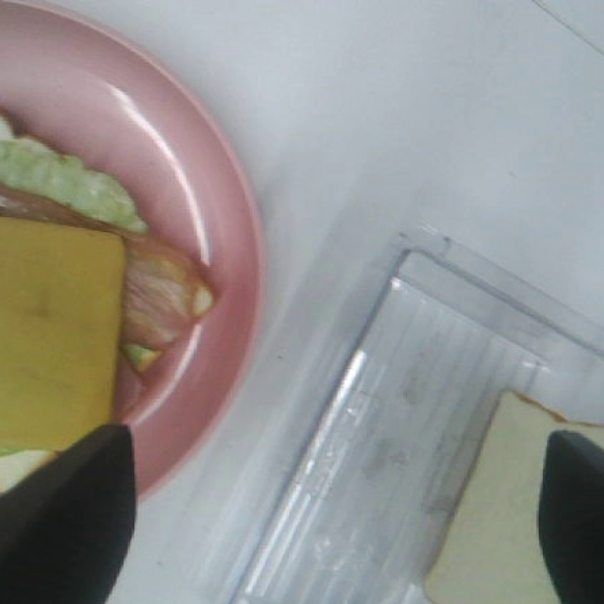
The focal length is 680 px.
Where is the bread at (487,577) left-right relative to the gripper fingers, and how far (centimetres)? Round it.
7 centimetres right.
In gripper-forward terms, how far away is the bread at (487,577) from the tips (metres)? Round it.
0.13 metres.
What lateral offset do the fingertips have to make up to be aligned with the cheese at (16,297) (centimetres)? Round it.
11 centimetres left.
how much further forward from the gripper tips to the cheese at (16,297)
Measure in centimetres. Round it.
12 centimetres.
